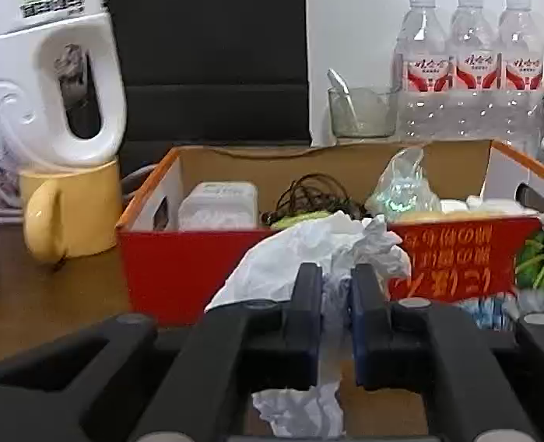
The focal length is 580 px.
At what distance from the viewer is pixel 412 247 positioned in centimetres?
36.5

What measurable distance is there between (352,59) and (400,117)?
99 mm

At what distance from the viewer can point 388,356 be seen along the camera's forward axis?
9.7 cm

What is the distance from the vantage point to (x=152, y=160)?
25.90 inches

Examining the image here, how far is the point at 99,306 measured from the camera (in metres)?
0.421

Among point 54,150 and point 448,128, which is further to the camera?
point 448,128

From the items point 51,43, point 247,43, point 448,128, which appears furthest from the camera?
point 448,128

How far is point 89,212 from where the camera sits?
19.62 inches

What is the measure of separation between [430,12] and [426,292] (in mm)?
425

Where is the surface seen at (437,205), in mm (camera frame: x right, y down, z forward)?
(149, -13, 511)

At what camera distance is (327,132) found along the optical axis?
2.400ft

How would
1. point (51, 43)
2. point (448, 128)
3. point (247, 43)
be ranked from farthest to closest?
point (448, 128) → point (247, 43) → point (51, 43)

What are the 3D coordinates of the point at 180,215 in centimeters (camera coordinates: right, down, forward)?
(-7.8, -0.4, 49.7)

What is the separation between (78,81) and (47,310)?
25.4 centimetres

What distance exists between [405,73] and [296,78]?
0.146 m

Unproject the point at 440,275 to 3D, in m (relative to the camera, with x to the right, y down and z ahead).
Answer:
(0.110, 0.038, 0.375)

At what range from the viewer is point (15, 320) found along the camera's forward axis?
396mm

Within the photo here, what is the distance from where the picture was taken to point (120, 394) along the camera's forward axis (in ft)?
0.266

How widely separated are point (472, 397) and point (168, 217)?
449 mm

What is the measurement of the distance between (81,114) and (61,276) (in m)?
0.186

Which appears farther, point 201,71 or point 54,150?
point 201,71

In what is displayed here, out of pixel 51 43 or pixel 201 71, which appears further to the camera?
pixel 201 71

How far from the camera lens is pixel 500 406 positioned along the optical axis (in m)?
0.069
